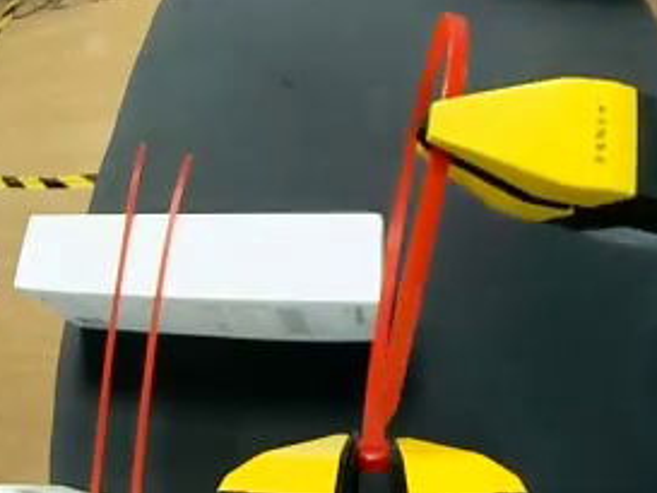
Q: Give an estimate of the distance between pixel (x=595, y=49) and pixel (x=241, y=443). Give it in cm.
A: 58.1 centimeters.
Q: Say the depth of pixel (x=419, y=361). Give it in cm.
A: 40.4 centimeters.
Q: Figure out whether pixel (x=595, y=49) or pixel (x=593, y=299) is nearer the camera.
A: Pixel (x=593, y=299).
Q: Of pixel (x=143, y=268) and pixel (x=241, y=443), which has the smaller depth?
A: Pixel (x=143, y=268).
Q: If you stretched a string from pixel (x=499, y=227) straight to pixel (x=441, y=299), how long would it be, in cm?
A: 8.9 centimeters.
Q: distance camera pixel (x=441, y=299)
Give it in cm.
A: 42.4 centimeters.
Q: need distance pixel (x=143, y=268) to pixel (x=419, y=361)
Give it in cm.
A: 22.6 centimeters.
Q: Compute the depth of pixel (x=499, y=227) in camera coordinates. Give it in cm.
A: 44.5 centimeters.
